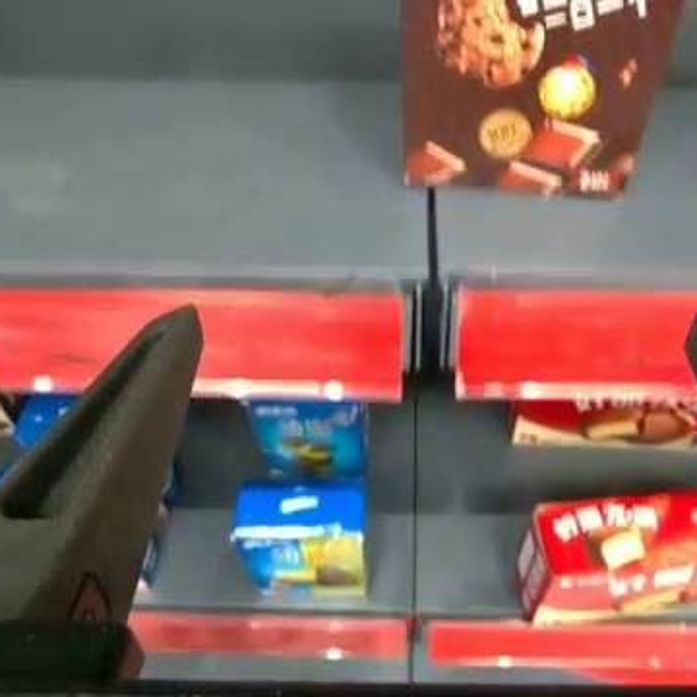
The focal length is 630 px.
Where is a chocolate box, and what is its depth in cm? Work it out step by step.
Location: (533, 76)
Edges: (405, 98), (651, 98)
Span in the image = 651 − 405 = 246 px
Physical span ≈ 8.9 cm
Distance = focal length × physical span / span in the image = 630 × 8.9 / 246 = 22.8 cm
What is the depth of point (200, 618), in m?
0.545
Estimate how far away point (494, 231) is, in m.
0.249
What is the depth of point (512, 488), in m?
0.618
